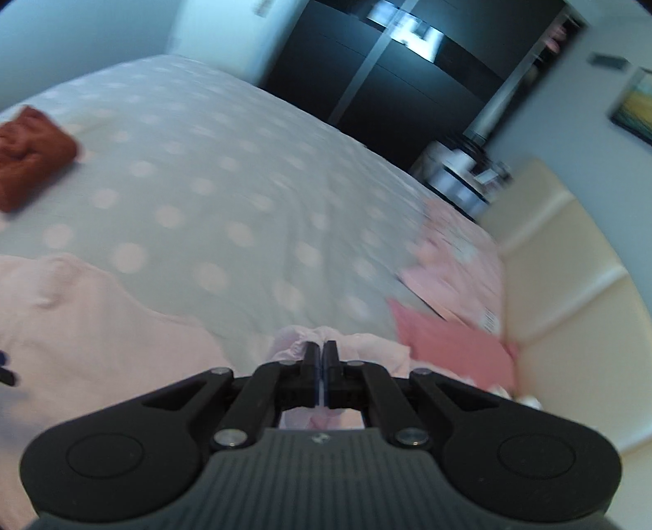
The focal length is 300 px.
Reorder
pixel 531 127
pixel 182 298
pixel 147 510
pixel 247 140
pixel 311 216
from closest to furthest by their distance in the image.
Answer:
1. pixel 147 510
2. pixel 182 298
3. pixel 311 216
4. pixel 247 140
5. pixel 531 127

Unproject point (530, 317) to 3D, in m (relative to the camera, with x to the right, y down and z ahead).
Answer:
(0.684, 0.170, 0.860)

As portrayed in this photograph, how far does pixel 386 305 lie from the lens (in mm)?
798

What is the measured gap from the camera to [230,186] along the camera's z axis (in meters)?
0.795

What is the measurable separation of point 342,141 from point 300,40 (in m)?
1.304

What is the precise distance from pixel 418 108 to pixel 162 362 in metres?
2.277

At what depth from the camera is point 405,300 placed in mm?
850

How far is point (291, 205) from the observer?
86.9 centimetres

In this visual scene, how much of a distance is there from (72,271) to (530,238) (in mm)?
1440

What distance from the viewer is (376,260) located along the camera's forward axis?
901 millimetres

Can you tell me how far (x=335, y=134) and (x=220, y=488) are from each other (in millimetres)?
1487

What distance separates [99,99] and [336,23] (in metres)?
1.791

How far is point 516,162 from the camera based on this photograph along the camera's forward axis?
1.587 meters

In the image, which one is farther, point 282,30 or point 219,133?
point 282,30

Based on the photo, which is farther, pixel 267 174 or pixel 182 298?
pixel 267 174

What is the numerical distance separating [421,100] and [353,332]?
199.3 centimetres

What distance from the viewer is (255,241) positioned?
71.6cm

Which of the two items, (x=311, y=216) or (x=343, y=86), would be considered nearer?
(x=311, y=216)

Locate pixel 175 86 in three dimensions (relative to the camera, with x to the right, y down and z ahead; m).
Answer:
(-0.617, -0.745, 1.018)

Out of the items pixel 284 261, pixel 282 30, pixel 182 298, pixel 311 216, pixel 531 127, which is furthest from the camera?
pixel 282 30

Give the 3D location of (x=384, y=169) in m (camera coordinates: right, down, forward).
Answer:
(0.272, -0.444, 1.372)

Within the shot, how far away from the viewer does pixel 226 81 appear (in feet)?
4.091

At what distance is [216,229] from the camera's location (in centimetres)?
68.2
